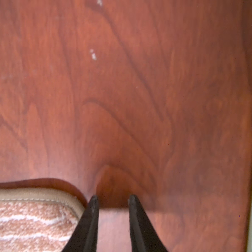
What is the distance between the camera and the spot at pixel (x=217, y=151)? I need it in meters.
Looks like 0.096 meters.
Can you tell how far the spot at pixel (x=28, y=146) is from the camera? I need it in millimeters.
90 millimeters or so.
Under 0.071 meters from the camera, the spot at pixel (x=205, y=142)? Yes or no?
no
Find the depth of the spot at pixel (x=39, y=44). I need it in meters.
The depth is 0.082 meters.
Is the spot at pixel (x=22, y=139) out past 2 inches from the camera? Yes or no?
yes
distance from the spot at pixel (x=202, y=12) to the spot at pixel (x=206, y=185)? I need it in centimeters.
About 10.0 centimeters.
